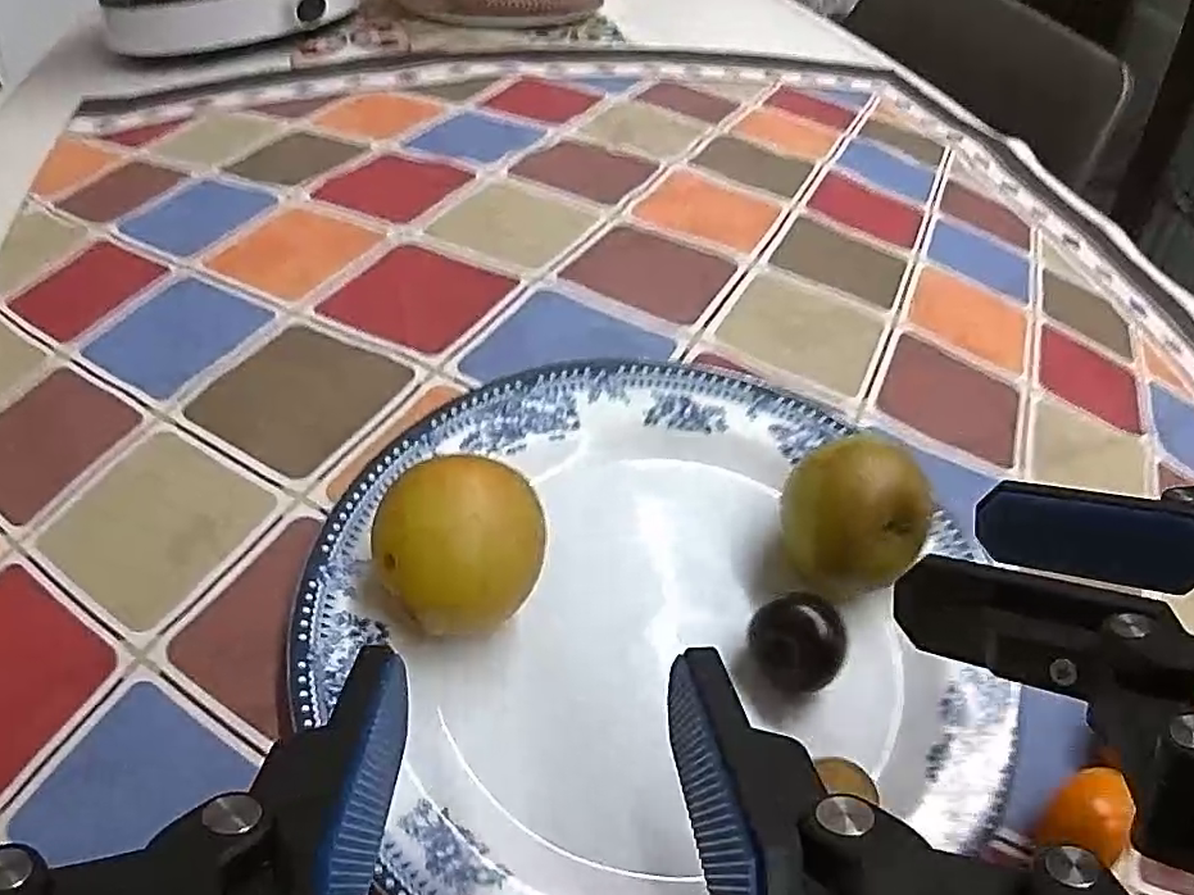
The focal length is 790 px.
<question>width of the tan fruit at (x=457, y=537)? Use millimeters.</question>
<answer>Approximately 46 mm</answer>
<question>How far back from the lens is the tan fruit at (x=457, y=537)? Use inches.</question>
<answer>Approximately 7.7 in</answer>
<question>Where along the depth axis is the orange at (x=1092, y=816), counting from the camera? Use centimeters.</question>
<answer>Approximately 16.2 cm</answer>
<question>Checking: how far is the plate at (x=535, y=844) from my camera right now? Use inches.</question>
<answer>Approximately 7.0 in</answer>
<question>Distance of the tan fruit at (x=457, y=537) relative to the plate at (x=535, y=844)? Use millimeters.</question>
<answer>Approximately 79 mm</answer>
